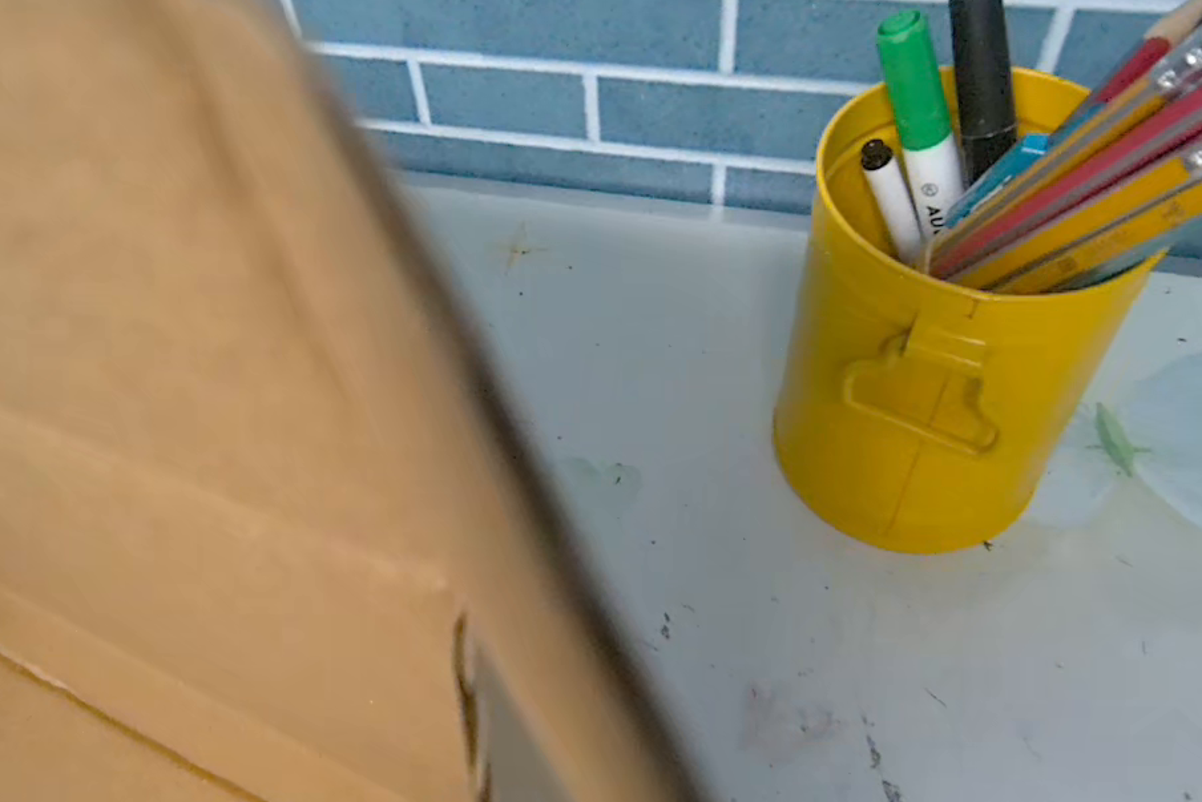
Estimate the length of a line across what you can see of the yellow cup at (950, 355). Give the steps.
Physical size ≈ 8.5 cm
Opposite edges: (803, 278), (1069, 418)
Size in pixels = √((1069 − 803)² + (418 − 278)²) = 301 px
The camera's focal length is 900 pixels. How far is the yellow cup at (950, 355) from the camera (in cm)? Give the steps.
Depth = focal length × physical size ÷ size in pixels = 900 × 8.5 ÷ 301 = 25.4 cm
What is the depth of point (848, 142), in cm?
27.8
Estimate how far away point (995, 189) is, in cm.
24.6
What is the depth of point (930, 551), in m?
0.312
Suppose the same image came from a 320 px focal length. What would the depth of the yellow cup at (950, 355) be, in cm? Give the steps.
Depth = focal length × physical size ÷ size in pixels = 320 × 8.5 ÷ 301 = 9.0 cm
